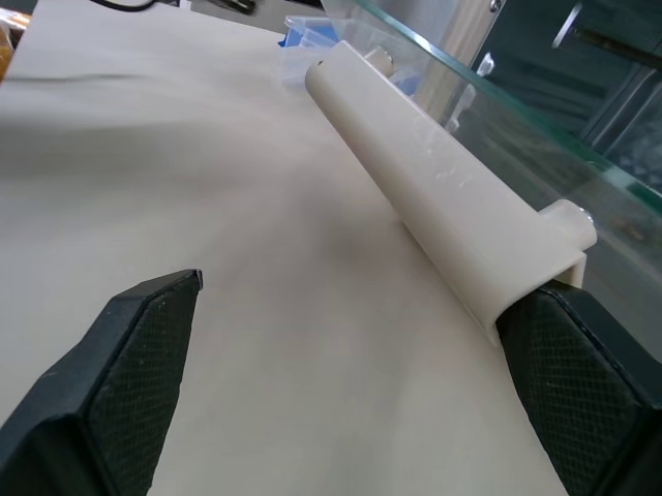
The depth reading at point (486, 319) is 87 millimeters.
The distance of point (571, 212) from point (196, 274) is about 95 millimeters.
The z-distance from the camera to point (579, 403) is 66 millimeters.
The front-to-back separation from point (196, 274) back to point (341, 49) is 56 millimeters.
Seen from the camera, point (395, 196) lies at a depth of 117 millimeters.
